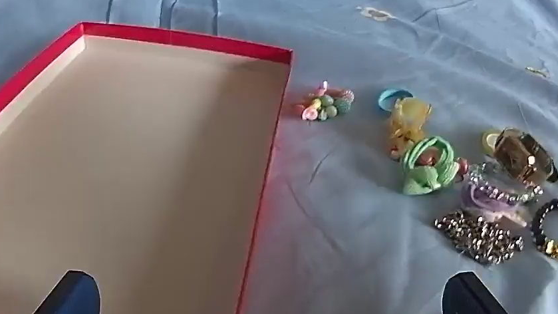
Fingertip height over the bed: 7 cm
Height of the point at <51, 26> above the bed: 2 cm
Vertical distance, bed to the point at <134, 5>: 3 cm
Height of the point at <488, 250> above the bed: 0 cm
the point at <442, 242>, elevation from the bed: 0 cm
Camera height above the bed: 18 cm
